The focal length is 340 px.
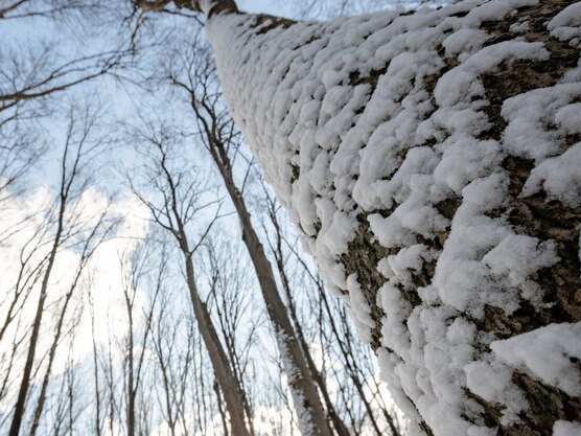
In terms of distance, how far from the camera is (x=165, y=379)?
10109mm

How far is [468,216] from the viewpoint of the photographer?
0.54 metres

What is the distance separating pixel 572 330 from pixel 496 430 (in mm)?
201

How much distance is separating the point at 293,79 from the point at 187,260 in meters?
5.52

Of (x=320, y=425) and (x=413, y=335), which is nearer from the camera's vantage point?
(x=413, y=335)

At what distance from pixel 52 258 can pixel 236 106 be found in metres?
6.75

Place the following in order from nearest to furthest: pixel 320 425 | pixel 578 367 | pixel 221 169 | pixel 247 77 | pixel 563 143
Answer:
pixel 578 367, pixel 563 143, pixel 247 77, pixel 320 425, pixel 221 169

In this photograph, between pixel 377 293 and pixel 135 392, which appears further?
pixel 135 392

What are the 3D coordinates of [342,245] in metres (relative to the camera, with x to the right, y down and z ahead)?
(0.13, 0.07, 0.86)

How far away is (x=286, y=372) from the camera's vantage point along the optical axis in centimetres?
356

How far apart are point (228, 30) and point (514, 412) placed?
2184 mm

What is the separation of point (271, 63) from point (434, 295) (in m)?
1.13

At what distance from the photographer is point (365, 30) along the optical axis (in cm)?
108

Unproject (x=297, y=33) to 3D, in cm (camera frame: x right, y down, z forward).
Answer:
(3, -75, 137)

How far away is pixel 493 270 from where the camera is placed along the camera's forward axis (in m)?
0.49

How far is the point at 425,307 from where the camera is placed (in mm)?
614

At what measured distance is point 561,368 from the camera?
0.41m

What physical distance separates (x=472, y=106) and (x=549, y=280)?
0.34 m

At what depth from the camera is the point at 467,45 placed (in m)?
0.76

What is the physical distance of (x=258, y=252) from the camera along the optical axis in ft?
14.5

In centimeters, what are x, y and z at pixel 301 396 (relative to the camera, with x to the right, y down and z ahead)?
(11, 180, 340)

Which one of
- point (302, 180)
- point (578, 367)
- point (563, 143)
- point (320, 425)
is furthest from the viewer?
point (320, 425)

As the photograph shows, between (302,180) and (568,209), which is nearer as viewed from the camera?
(568,209)
